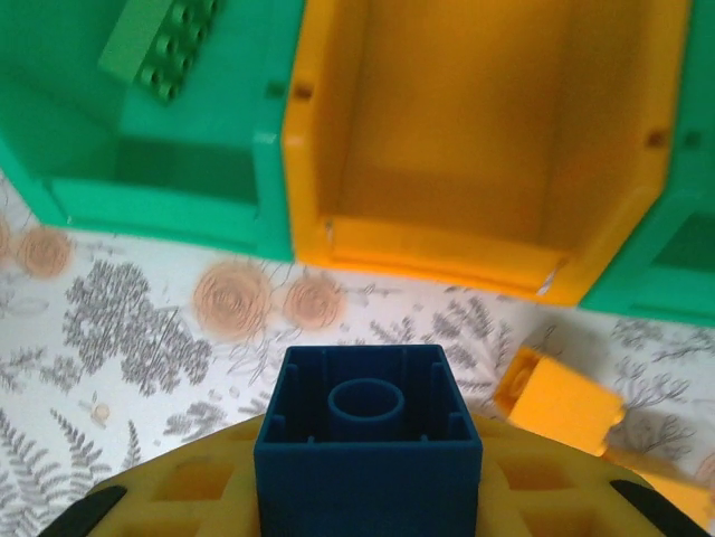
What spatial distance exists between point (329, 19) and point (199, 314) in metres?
0.15

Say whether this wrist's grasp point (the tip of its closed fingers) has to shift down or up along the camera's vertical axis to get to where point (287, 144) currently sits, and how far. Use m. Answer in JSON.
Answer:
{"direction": "up", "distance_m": 0.076}

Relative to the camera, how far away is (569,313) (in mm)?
212

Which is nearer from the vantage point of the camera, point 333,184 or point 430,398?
point 430,398

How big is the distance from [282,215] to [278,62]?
0.177 feet

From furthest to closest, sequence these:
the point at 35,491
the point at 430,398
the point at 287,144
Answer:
the point at 35,491, the point at 287,144, the point at 430,398

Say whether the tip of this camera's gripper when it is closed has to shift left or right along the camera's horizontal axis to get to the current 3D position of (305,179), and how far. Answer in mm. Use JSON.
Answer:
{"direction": "left", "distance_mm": 20}

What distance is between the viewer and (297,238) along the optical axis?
0.18 metres

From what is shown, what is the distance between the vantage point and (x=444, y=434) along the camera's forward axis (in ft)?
0.27

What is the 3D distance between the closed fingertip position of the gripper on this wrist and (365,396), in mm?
11

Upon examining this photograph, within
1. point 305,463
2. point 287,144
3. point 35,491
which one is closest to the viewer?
point 305,463

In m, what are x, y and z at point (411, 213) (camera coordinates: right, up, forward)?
(0.025, 0.027, 0.213)

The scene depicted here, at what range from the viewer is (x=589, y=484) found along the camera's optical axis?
0.202 ft

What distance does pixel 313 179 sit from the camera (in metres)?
0.15

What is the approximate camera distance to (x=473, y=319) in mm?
215

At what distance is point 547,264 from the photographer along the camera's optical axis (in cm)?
17.0

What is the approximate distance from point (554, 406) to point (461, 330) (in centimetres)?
5.4

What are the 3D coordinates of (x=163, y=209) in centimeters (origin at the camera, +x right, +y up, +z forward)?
(-8.4, 2.5, 18.4)

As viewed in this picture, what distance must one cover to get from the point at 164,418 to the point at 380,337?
0.393 feet

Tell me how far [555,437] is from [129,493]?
17.0 centimetres

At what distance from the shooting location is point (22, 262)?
0.758ft

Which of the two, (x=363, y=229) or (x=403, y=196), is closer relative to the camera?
(x=363, y=229)

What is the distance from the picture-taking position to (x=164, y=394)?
224 mm

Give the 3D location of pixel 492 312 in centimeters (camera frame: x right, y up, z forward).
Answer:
(6.5, -2.2, 21.5)

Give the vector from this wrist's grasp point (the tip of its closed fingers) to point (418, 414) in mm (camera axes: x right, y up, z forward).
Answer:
(11, 4, 2)

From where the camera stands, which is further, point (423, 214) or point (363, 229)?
point (423, 214)

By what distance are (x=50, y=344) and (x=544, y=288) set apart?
247 millimetres
